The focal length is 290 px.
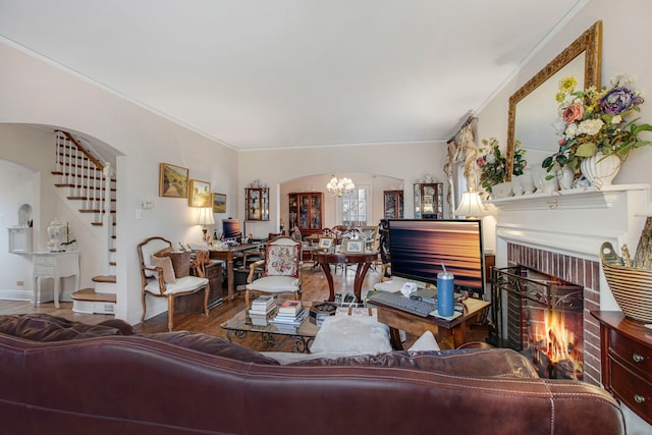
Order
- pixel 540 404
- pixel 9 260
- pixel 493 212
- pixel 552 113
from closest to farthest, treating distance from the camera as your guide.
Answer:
pixel 540 404, pixel 552 113, pixel 493 212, pixel 9 260

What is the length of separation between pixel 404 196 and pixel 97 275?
524cm

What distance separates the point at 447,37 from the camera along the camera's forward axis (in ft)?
7.31

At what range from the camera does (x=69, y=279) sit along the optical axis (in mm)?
4332

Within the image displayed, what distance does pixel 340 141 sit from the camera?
540 cm

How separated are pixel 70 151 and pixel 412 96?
512 cm

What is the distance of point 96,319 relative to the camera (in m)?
3.50

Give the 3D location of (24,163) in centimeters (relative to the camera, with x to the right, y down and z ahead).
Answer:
(-413, -74, 396)

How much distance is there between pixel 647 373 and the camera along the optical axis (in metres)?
1.13

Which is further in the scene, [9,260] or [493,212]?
[9,260]

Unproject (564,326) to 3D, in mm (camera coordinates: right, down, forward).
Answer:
(1684, 768, 2033)

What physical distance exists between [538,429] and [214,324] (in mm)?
3345

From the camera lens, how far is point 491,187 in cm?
276

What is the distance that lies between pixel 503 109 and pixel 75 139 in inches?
236

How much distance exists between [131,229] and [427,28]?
3.57 meters

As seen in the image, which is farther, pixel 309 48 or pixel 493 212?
pixel 493 212

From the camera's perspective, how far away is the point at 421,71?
2785 mm

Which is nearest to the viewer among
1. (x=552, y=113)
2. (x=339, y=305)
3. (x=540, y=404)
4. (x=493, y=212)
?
(x=540, y=404)

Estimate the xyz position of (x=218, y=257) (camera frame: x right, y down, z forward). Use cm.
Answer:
(-164, 61, 439)

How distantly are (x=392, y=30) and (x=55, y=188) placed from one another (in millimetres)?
5133

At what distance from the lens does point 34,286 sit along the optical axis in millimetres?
4109

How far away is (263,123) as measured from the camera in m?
4.36

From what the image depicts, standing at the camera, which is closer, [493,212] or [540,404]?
[540,404]
